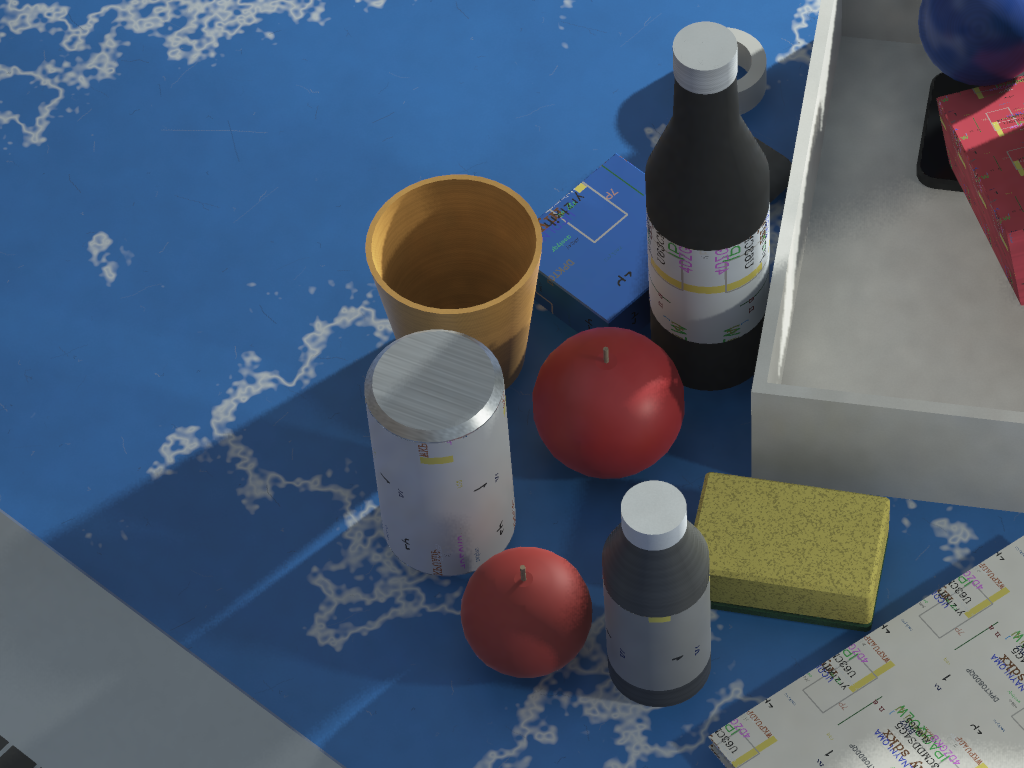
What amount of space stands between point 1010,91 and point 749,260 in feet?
0.651

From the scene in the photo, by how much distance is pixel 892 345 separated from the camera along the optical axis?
2.010 metres

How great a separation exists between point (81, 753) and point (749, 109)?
20.29 inches

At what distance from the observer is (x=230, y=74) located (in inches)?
84.38

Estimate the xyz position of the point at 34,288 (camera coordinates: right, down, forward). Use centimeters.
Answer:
(-24.9, -5.0, 206.3)

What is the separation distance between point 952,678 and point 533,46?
46.0cm

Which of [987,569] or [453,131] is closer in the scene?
[987,569]

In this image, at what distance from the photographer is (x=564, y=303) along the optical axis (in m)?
2.017

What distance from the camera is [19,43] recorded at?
216.4 cm

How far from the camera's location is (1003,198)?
192.4 centimetres

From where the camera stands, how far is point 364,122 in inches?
83.41

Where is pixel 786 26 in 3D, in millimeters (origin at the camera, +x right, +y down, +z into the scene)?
(149, -194, 2143)

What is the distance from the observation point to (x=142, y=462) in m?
1.994

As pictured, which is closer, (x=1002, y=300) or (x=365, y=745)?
(x=365, y=745)

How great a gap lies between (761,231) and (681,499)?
0.585 feet

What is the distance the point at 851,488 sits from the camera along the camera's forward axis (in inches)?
77.12
